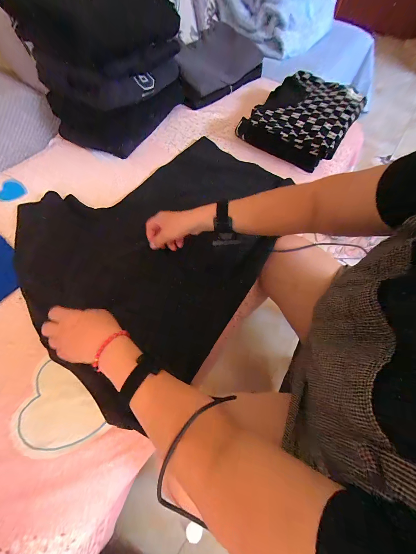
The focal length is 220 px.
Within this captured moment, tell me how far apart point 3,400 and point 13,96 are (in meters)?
0.725

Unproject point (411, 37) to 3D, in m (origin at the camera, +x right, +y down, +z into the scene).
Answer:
(1.476, -1.737, 1.569)

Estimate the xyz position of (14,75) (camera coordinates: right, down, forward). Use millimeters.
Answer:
(-546, -568, 611)

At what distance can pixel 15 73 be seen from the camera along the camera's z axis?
60.8 cm

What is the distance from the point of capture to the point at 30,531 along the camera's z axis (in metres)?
0.306

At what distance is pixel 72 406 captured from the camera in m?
0.371

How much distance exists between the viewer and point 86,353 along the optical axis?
330 millimetres

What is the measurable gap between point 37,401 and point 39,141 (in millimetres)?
704

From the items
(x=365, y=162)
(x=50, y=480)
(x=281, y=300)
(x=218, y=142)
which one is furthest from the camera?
(x=365, y=162)

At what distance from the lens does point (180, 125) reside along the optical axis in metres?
0.708

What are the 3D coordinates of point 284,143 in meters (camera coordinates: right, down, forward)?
(0.212, -0.370, 0.602)

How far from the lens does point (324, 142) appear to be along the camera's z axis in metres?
0.561

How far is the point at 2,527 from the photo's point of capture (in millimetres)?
306

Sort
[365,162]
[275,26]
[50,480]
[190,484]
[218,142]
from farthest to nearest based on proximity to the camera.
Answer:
[365,162], [275,26], [218,142], [50,480], [190,484]

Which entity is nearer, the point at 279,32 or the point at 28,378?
the point at 28,378

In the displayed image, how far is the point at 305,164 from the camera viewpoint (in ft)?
2.018

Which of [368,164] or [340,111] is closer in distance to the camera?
[340,111]

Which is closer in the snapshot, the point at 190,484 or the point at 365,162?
the point at 190,484

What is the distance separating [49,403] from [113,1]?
38.02 inches

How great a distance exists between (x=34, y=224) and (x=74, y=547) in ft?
1.979

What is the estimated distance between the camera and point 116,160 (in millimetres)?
632

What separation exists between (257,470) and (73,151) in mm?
815

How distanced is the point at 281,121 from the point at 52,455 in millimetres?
870
